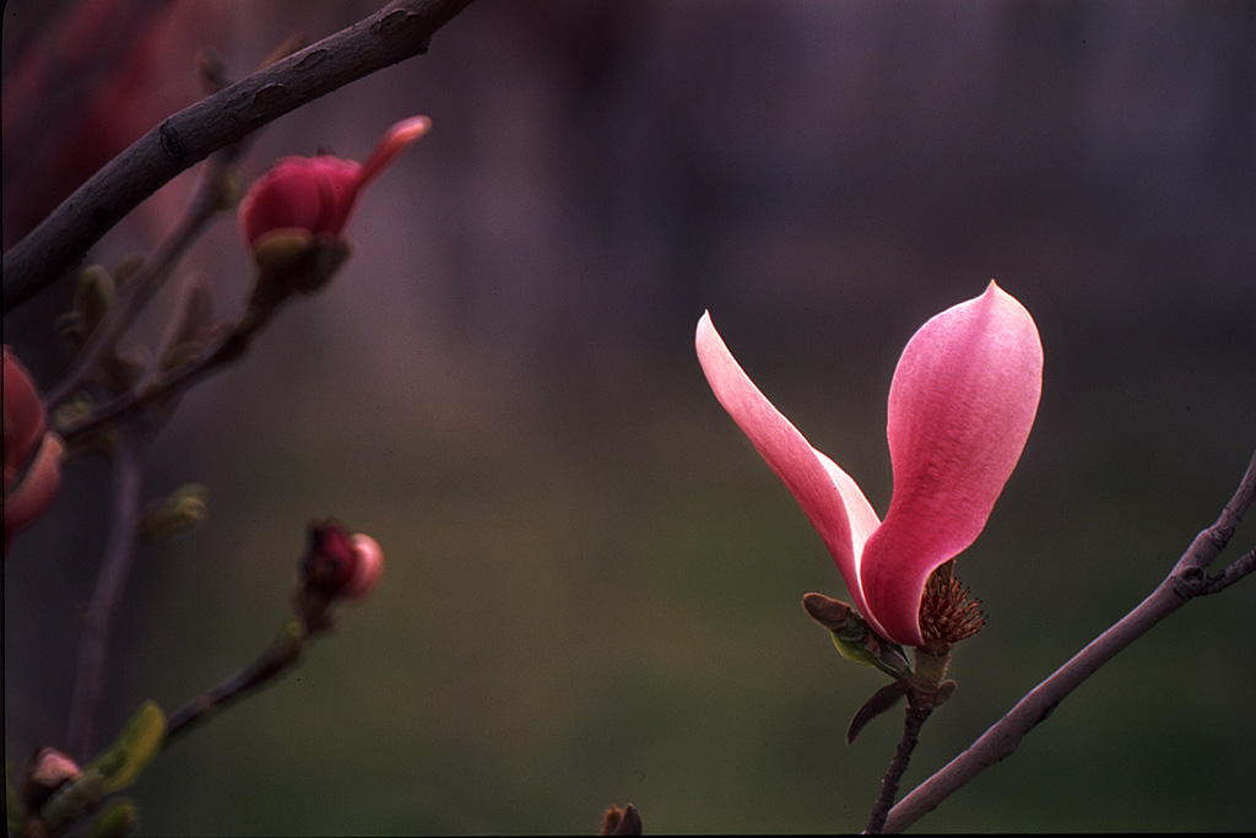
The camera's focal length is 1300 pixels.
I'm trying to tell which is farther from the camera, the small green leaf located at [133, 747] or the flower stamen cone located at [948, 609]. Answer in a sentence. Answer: I'd go with the small green leaf.
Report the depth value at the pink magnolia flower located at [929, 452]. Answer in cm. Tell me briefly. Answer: 25.1 cm.
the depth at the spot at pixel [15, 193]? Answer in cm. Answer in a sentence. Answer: I'd say 46.9 cm.
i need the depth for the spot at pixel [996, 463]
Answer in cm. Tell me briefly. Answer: Roughly 24.8 cm.
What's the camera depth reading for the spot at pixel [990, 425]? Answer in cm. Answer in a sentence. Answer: The depth is 24.7 cm.
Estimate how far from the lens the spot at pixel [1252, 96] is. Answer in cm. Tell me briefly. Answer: 47.1 cm from the camera.
